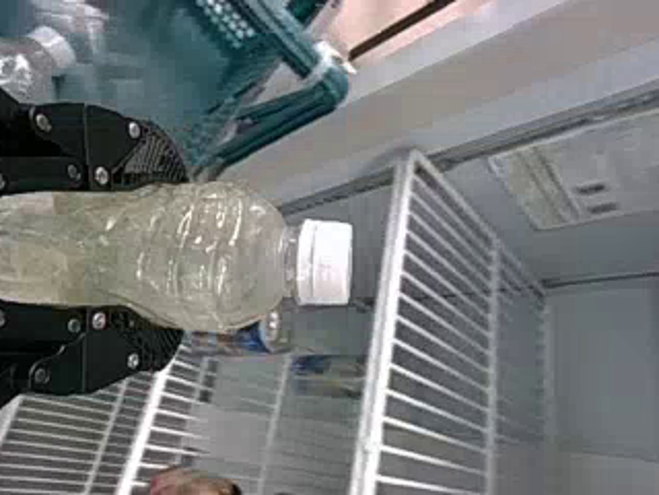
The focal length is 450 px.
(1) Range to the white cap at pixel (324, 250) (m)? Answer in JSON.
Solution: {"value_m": 0.162}
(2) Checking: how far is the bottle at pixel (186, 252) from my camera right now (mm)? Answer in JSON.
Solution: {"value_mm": 148}
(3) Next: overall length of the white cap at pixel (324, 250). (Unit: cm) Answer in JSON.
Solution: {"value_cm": 3.0}
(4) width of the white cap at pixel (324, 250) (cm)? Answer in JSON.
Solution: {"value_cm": 2.0}
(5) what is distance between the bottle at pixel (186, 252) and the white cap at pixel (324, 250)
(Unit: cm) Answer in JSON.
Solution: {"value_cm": 4.7}
